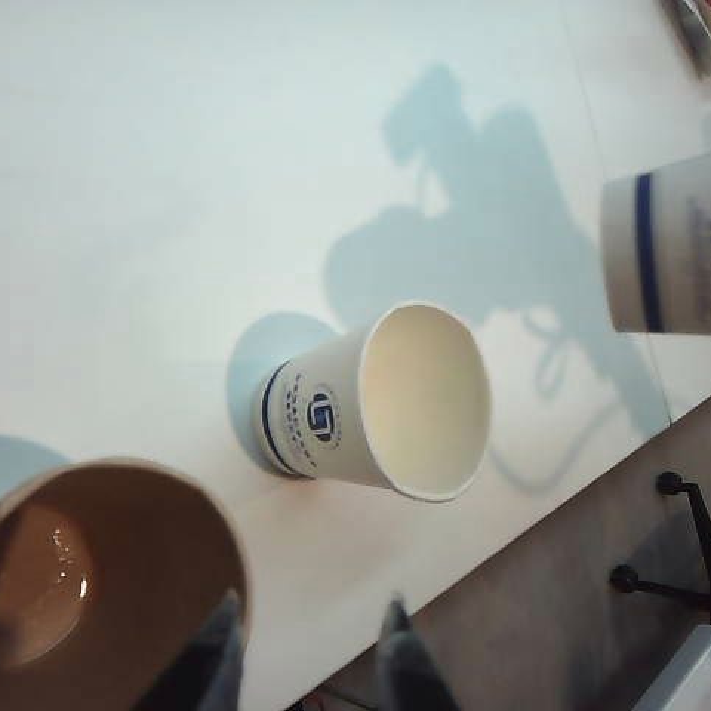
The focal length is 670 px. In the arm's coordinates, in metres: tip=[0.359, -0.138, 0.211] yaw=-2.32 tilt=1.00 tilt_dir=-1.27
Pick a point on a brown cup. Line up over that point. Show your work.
Brown cup: at (70, 584)
Spot straight below the gripper: (22, 590)
Gap right in the image ≈ 0.015 m
Gap up in the image ≈ 0.002 m
Image right, in the arm's axes = (cos(yaw), sin(yaw)) = (cos(-2.32), sin(-2.32)) = (-0.681, -0.732)
Image up, in the arm's axes = (-sin(yaw), cos(yaw)) = (0.732, -0.681)
Move = gap right · image right + gap up · image up = 0.015 · (-0.681, -0.732) + 0.002 · (0.732, -0.681) = (-0.009, -0.012) m
Target = tip + move = (0.359, -0.138) + (-0.009, -0.012) = (0.350, -0.150) m
Length of the move = √((-0.009)² + (-0.012)²) = 0.015 m
Lined up before moving (within 0.02 m)? 0.015 < 0.02, so yes
